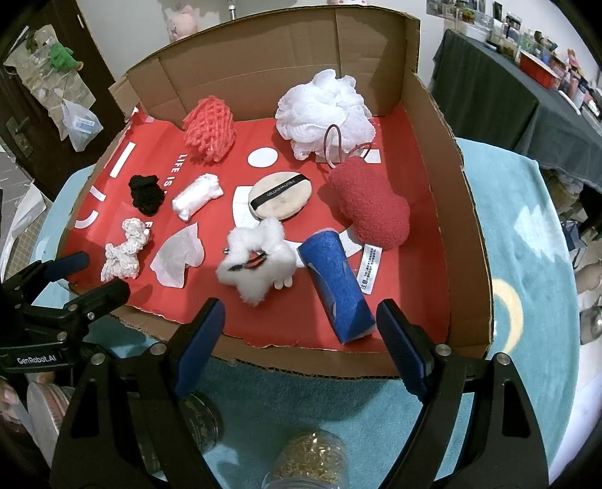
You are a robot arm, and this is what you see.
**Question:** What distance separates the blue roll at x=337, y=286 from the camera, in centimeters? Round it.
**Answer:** ~14 centimeters

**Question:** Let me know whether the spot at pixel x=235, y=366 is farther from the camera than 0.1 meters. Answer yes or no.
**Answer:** Yes

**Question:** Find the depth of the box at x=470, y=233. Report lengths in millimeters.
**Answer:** ~93 millimeters

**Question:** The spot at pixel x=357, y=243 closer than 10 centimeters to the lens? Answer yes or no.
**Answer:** No

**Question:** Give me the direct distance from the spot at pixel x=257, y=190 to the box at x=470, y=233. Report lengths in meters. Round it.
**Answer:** ~0.16 meters

